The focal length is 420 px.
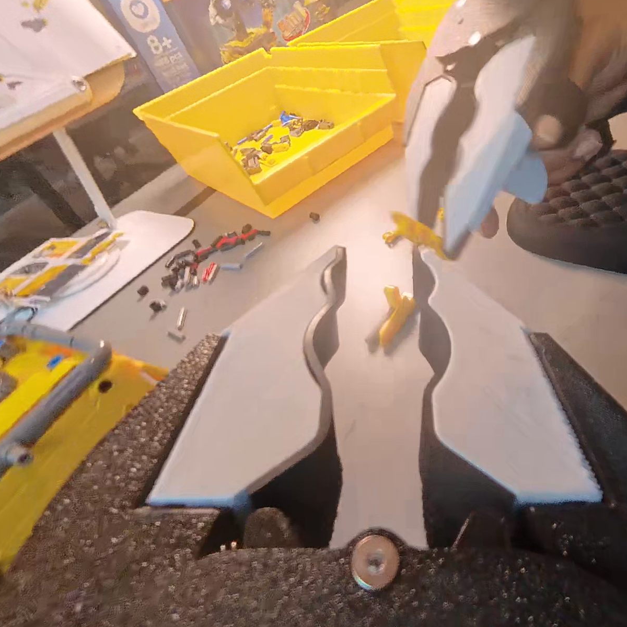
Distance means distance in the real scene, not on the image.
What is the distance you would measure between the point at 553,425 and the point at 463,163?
137 mm

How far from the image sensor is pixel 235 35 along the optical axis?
0.65m

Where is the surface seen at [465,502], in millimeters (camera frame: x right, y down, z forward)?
(26, 32, 69)

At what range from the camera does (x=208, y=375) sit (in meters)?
0.09

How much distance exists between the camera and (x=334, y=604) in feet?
0.17

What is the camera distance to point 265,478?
0.07 metres

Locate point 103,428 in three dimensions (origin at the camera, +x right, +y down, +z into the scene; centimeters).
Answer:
(-8.0, 4.5, 18.9)

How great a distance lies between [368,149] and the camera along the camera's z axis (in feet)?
1.60

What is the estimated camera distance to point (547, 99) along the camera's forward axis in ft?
0.55

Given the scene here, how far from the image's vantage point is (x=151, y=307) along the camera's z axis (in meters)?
0.42

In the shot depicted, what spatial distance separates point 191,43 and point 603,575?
75.2cm

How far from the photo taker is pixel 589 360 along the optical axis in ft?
0.70
